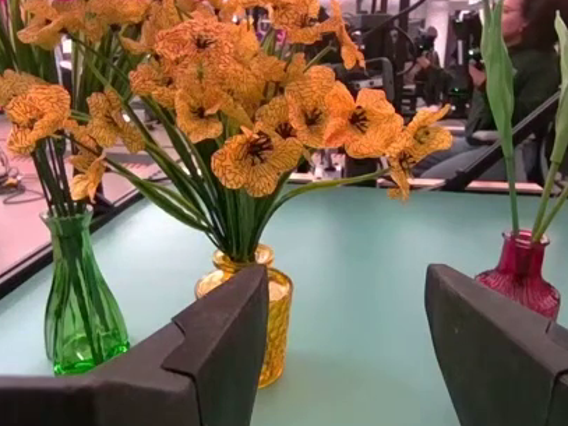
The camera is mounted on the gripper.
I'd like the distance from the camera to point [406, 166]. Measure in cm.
19.5 cm
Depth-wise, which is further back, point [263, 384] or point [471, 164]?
Point [471, 164]
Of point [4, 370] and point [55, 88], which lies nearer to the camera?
Point [55, 88]
